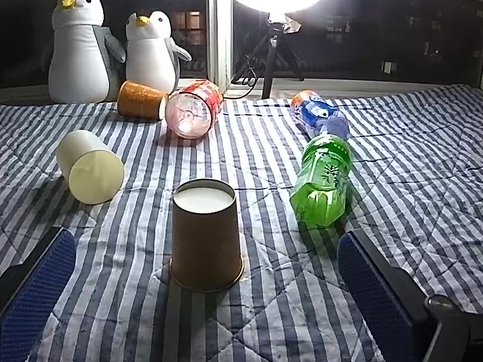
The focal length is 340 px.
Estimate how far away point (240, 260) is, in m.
0.31
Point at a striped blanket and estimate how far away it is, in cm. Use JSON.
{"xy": [449, 194], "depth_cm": 38.7}
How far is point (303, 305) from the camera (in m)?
0.27
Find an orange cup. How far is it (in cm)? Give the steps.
Pixel: (141, 99)
Edge pixels: (136, 118), (145, 85)
Size in the image = √((145 − 136)² + (118 − 85)²) = 34 px
Physical size ≈ 6.7 cm
Distance = focal length × physical size ÷ size in the image = 340 × 6.7 ÷ 34 = 67.0 cm
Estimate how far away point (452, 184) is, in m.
0.40
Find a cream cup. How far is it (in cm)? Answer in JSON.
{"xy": [90, 168], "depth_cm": 39.5}
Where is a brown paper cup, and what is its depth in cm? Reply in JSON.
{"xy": [205, 233], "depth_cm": 26.6}
